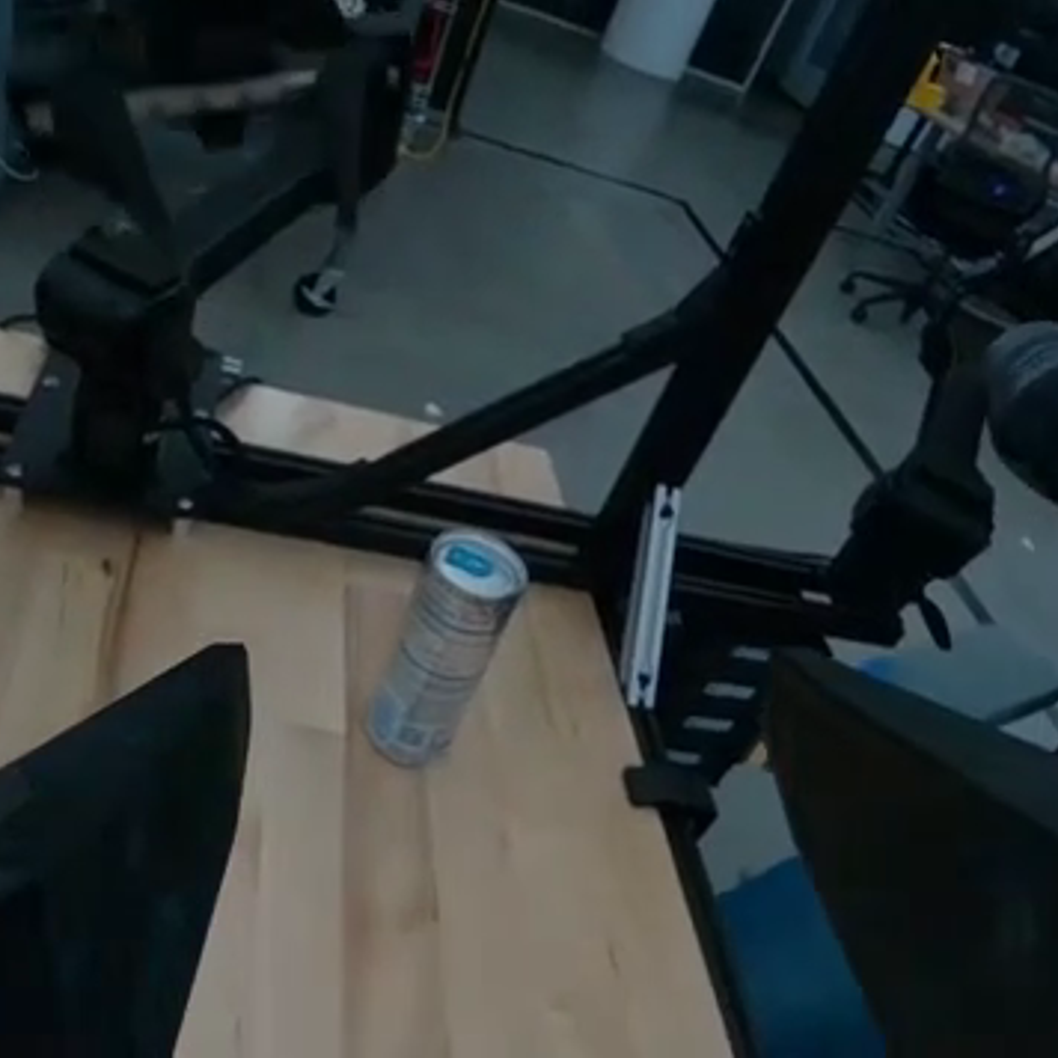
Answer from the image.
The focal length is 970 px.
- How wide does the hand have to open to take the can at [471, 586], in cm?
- 4.7 cm.
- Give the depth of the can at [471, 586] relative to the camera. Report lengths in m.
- 0.483 m.
